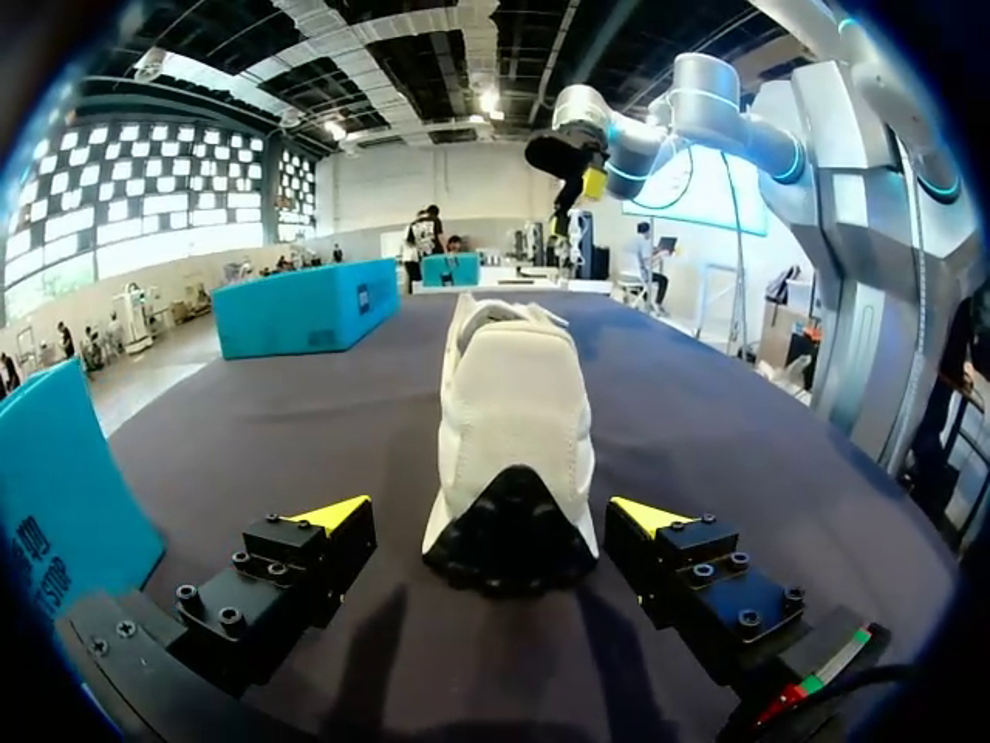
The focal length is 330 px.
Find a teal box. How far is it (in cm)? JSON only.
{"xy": [458, 270], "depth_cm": 160.0}
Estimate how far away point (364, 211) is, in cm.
601.9
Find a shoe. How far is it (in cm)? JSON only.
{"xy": [511, 530], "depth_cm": 11.7}
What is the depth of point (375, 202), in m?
5.961
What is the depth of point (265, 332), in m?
0.475
